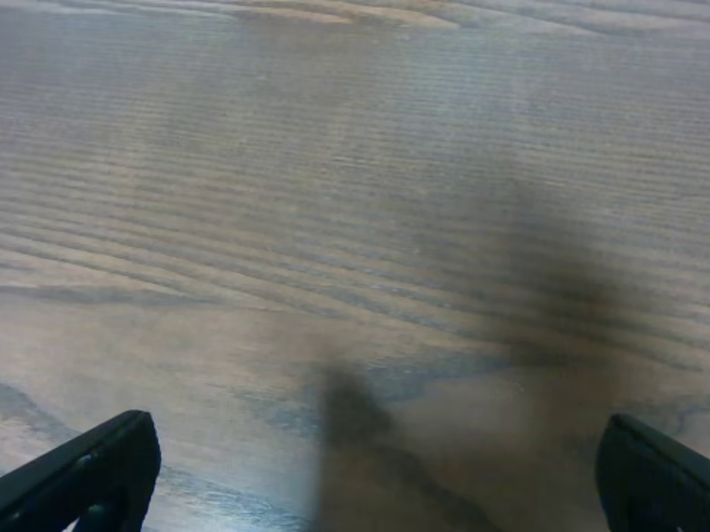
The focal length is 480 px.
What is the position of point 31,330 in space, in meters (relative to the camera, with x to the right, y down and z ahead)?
(-0.141, 0.028, 0.213)

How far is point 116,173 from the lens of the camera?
0.248 m

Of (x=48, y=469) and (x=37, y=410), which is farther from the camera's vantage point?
(x=37, y=410)

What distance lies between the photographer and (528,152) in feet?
0.723

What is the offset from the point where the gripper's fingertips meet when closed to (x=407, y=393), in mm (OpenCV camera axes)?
(17, 14, 83)

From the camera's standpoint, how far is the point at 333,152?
0.236m

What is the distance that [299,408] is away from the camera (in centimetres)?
18.1

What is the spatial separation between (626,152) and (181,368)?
0.216m

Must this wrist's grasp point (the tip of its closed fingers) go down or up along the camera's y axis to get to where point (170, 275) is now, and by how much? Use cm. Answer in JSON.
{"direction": "up", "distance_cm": 3.0}

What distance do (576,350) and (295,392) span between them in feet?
0.352

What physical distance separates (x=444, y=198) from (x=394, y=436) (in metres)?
0.105

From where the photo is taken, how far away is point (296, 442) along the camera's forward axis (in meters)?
0.176

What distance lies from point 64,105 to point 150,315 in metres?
0.153

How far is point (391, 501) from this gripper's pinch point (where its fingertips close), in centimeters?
8.2

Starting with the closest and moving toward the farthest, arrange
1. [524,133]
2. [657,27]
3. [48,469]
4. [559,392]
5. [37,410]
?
[48,469] < [559,392] < [37,410] < [524,133] < [657,27]

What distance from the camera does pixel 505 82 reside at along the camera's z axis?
0.242 m

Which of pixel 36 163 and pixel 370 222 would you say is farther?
pixel 36 163

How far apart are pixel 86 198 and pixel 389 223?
0.502 ft

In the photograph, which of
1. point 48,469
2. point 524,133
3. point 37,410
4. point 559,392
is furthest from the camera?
point 524,133

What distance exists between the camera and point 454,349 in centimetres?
18.3

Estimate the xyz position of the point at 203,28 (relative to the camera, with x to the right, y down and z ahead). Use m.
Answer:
(-0.092, -0.144, 0.294)

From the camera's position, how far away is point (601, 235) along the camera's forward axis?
0.645 ft

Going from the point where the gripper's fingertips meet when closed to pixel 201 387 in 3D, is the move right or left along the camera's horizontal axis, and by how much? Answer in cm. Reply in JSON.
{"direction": "left", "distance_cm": 6.2}

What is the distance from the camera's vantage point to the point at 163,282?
8.45 inches

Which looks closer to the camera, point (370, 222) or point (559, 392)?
point (559, 392)

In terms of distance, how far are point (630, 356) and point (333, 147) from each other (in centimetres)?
15.9

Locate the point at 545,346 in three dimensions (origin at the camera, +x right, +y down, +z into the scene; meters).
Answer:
(0.072, 0.031, 0.179)
